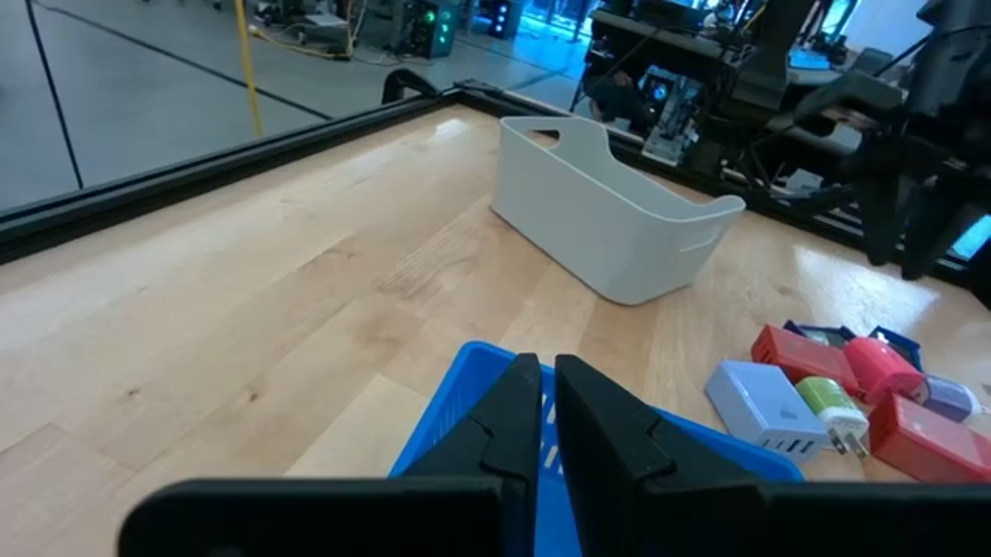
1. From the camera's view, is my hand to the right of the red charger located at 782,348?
No
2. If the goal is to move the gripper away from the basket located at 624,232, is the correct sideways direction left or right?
Left
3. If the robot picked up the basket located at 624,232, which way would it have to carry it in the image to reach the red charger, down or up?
Down
